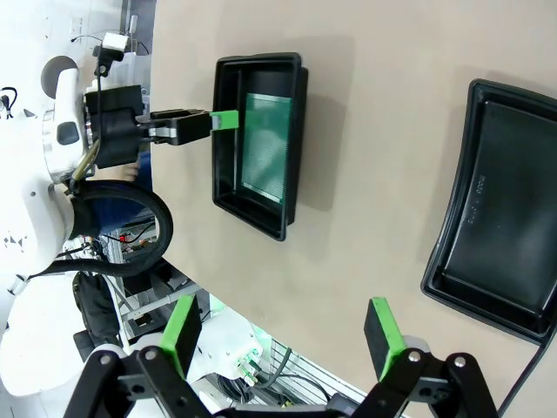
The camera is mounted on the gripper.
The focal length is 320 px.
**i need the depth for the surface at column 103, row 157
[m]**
approximately 0.281 m

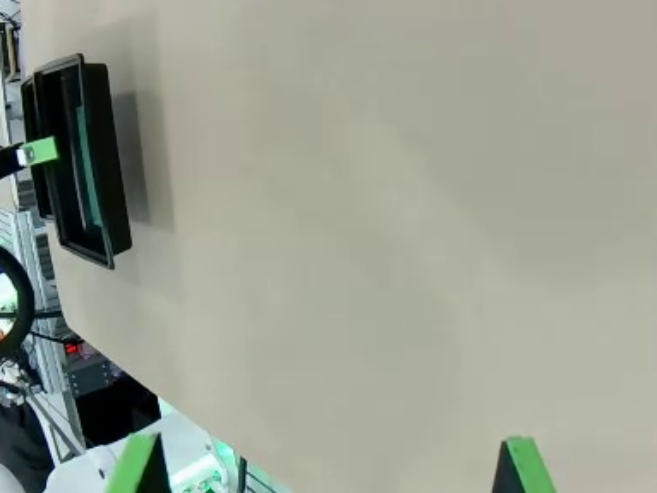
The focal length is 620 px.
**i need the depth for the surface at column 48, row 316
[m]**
approximately 1.738 m

